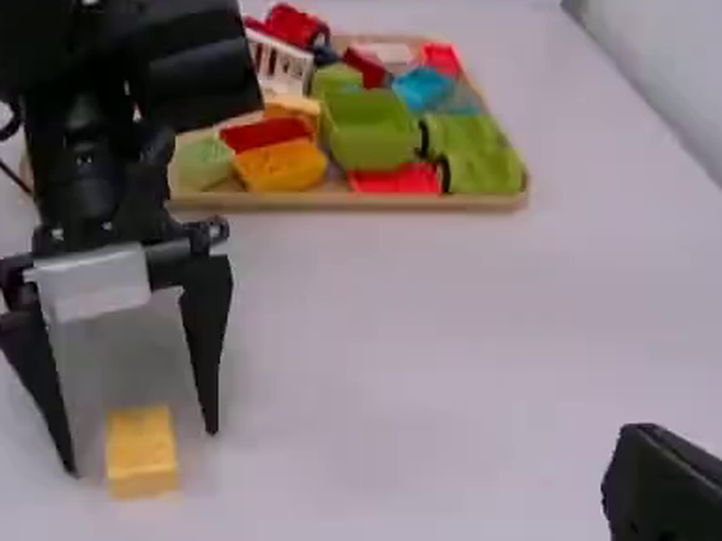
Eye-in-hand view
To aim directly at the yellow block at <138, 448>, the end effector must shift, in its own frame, down.
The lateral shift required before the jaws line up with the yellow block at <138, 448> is 6 centimetres left.
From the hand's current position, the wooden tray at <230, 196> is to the left.
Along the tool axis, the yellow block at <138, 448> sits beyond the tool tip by 19 centimetres.
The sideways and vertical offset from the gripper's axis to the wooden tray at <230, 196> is 2 centimetres left and 15 centimetres down.
